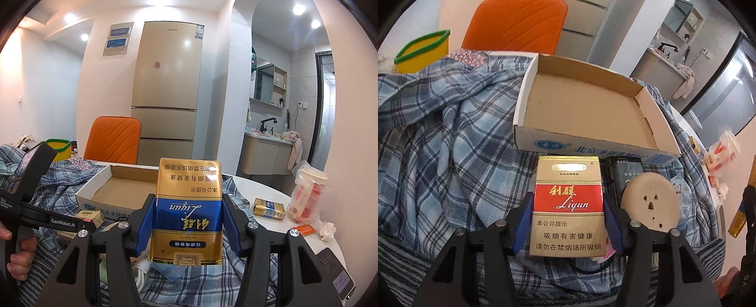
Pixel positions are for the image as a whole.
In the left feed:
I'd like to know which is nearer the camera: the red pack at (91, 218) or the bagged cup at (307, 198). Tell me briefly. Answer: the red pack
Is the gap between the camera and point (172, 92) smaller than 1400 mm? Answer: Yes.
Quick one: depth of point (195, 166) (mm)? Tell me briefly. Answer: That's 118 mm.
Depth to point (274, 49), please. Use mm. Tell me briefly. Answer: Its depth is about 1386 mm.
